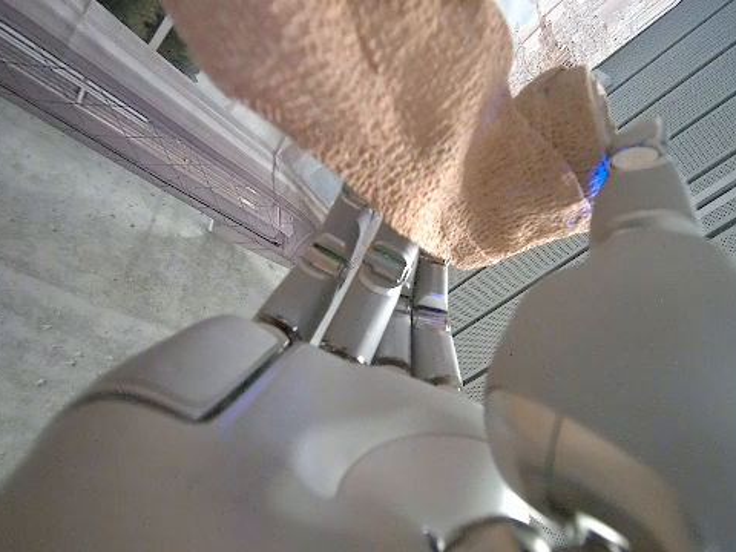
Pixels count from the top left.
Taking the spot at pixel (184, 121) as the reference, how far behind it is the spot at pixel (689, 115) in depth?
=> 48.3cm
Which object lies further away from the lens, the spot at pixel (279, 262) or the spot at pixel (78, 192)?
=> the spot at pixel (279, 262)
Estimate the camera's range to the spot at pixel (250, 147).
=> 72.7cm
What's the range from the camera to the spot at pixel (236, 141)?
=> 71.4cm
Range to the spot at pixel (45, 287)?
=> 59.7cm
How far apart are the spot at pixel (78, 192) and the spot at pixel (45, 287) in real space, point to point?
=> 21.5cm
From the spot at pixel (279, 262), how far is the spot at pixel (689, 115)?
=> 155.8cm
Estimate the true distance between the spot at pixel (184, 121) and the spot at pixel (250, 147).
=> 11.1cm
